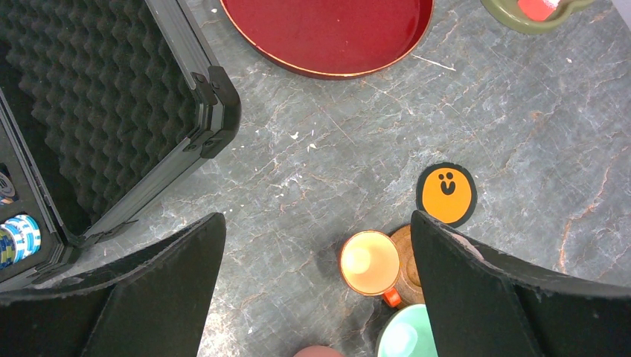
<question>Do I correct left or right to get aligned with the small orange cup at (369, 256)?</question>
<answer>right</answer>
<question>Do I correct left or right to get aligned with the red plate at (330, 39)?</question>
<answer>right</answer>
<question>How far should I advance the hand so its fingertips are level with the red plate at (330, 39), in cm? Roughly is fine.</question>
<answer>34</answer>
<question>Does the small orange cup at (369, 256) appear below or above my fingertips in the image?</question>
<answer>below</answer>
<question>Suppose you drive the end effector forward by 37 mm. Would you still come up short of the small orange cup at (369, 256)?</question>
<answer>yes</answer>
